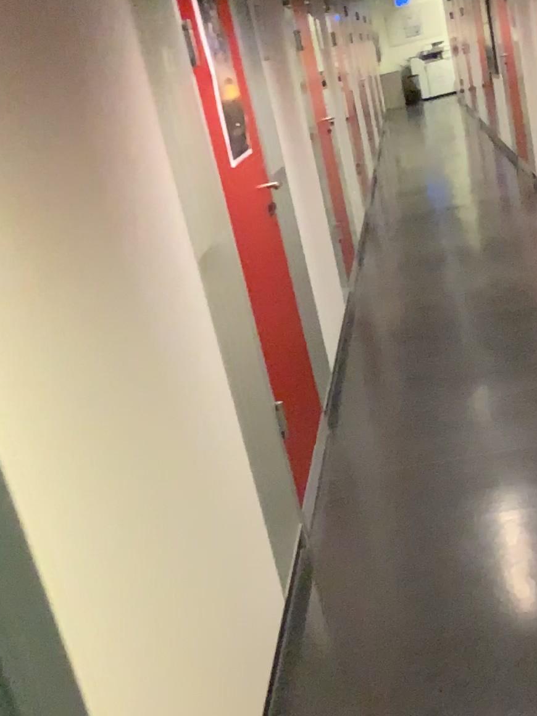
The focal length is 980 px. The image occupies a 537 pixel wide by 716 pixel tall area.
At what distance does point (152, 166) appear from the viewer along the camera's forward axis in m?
2.19

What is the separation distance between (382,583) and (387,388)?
67.0 inches

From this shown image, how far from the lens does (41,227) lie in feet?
4.89

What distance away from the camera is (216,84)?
3151 millimetres

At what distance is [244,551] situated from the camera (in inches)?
94.0

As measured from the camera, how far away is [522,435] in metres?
3.61

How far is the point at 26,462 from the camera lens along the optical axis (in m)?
1.30

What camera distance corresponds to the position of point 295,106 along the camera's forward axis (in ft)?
15.9

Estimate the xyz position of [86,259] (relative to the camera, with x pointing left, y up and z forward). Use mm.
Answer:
(302, 163, 1652)

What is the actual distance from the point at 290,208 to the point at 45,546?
2959 millimetres

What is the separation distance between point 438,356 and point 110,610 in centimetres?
340

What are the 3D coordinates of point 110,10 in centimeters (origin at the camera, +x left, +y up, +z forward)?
(33, 72, 208)

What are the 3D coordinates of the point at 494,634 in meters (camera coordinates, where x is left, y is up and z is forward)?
(-0.57, -0.70, 2.46)

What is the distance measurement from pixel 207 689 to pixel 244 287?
1.45m

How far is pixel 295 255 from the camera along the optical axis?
13.2ft

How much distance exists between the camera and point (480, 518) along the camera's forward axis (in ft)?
10.1
